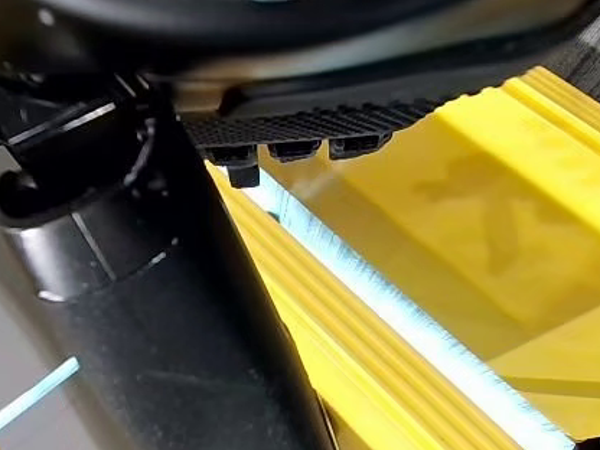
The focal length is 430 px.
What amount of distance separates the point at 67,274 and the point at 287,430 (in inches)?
1.88

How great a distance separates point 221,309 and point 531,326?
0.788 meters

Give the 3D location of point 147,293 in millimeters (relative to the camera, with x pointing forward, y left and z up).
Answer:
(59, 22, -10)

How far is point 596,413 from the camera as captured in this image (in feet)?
2.469

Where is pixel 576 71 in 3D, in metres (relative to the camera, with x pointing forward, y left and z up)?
(0.695, -0.382, 0.212)

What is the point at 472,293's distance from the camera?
788 millimetres

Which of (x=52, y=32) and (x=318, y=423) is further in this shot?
(x=318, y=423)

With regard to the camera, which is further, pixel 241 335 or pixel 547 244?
pixel 547 244

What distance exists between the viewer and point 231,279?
2.64 inches

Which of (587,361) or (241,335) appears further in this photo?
(587,361)

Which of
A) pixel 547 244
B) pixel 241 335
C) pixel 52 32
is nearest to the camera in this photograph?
pixel 52 32

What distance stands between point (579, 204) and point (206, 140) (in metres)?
0.606

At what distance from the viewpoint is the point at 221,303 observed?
65 mm

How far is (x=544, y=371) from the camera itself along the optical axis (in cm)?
77.8

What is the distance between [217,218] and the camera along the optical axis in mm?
67

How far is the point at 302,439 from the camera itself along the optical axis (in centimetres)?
7.9

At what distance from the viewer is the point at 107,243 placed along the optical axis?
0.179 ft

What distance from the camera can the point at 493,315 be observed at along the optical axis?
2.570 feet

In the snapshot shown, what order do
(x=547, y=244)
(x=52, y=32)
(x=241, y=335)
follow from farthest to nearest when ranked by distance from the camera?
(x=547, y=244)
(x=241, y=335)
(x=52, y=32)

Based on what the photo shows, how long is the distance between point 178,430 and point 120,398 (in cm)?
1.2

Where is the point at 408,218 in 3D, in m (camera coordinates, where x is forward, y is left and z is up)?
(0.785, -0.182, 0.009)

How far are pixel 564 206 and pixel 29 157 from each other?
647 mm

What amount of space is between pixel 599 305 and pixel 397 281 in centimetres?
33.8
